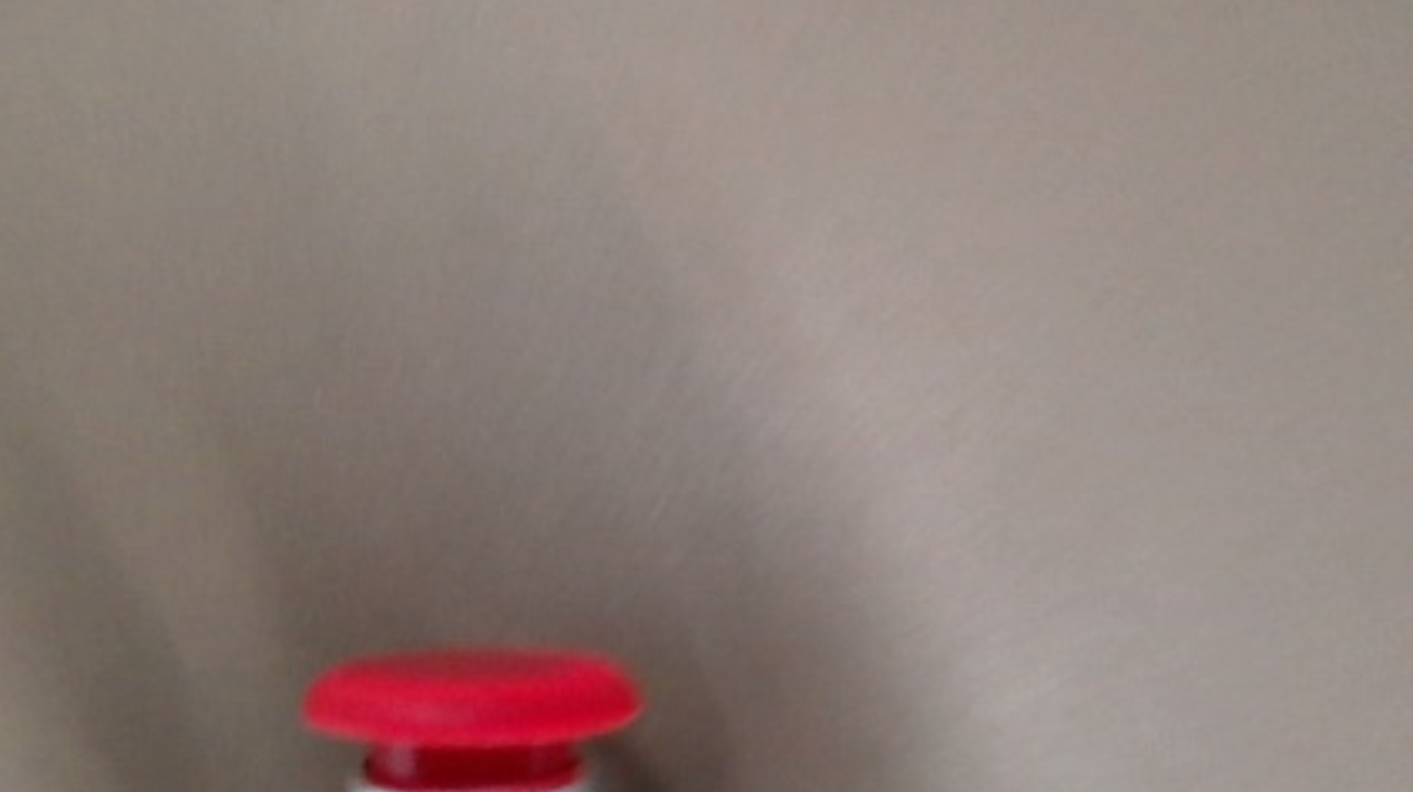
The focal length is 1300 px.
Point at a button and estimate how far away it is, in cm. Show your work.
Pixel: (474, 706)
Edges: (307, 719), (632, 719)
Apparent size = 632 - 307 = 325 px
Actual size: about 3.6 cm
Distance = focal length * actual size / apparent size = 1300 * 3.6 / 325 = 14.4 cm
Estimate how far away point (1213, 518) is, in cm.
16.9
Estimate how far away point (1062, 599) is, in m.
0.169
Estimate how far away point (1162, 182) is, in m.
0.171
